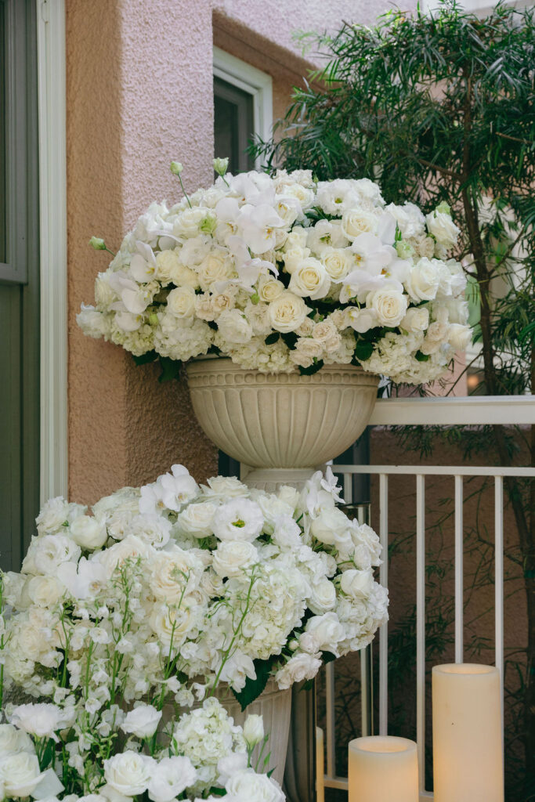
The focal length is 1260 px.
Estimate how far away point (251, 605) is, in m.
1.895
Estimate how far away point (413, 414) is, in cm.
248.7
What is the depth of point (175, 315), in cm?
215.7
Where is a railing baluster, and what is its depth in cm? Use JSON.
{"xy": [421, 623], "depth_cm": 253.3}
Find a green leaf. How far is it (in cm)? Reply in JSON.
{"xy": [256, 683], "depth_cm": 193.5}
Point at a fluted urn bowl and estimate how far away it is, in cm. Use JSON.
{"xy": [281, 410], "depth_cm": 223.8}
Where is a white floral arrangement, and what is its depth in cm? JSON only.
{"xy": [286, 280], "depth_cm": 215.4}
